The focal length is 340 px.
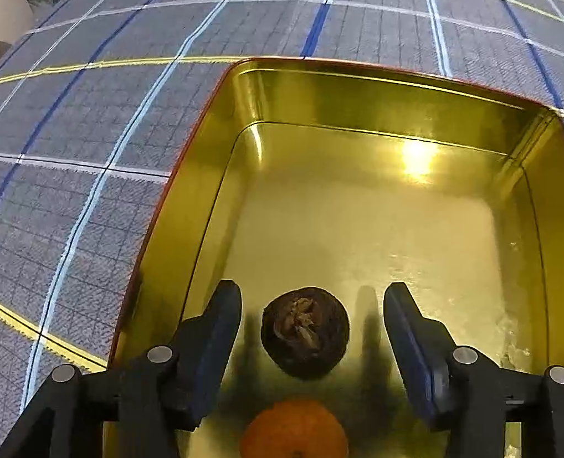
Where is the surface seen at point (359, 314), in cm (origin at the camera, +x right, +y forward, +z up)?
(3.3, 14.4, -3.8)

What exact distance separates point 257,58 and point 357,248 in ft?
0.343

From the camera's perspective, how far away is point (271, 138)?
0.185 metres

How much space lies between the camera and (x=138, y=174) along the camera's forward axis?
0.188 metres

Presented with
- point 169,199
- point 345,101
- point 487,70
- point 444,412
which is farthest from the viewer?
point 487,70

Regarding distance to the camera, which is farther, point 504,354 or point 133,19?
point 133,19

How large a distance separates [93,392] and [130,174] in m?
0.144

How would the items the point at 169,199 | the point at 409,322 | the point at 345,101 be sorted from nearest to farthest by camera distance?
1. the point at 409,322
2. the point at 169,199
3. the point at 345,101

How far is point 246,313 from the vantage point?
148 millimetres

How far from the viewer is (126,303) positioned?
101mm

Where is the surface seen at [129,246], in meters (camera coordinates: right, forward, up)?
(-0.080, 0.167, -0.010)

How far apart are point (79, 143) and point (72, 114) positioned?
0.040m

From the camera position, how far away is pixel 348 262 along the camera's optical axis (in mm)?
154

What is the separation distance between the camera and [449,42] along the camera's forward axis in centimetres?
22.8

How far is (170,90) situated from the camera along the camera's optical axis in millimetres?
220

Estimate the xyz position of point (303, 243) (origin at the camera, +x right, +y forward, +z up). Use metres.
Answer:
(0.010, 0.160, -0.007)

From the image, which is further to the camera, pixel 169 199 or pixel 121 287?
pixel 121 287

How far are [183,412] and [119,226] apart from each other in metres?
0.131

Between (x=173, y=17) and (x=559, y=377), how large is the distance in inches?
14.60

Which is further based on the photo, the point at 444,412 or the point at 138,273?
the point at 138,273

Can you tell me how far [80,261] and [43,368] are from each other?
65mm

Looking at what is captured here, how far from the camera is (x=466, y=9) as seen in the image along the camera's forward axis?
25.7 centimetres

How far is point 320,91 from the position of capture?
0.533 ft
